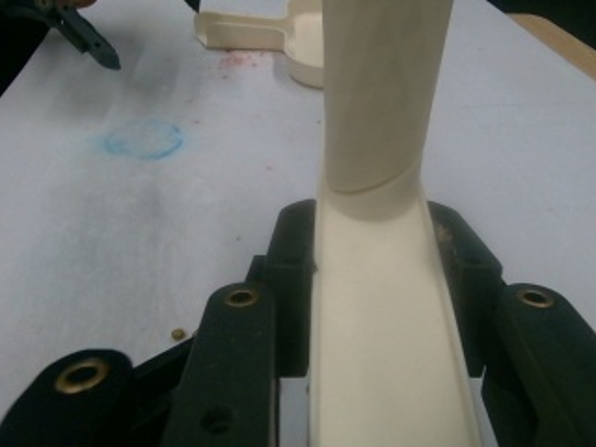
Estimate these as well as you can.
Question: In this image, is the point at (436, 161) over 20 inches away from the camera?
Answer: No

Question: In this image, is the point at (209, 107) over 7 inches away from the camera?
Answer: Yes

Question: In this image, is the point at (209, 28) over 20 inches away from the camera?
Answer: No

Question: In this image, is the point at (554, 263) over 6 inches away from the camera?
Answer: Yes

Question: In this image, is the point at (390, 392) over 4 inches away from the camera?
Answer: No

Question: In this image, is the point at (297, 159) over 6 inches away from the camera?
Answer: Yes

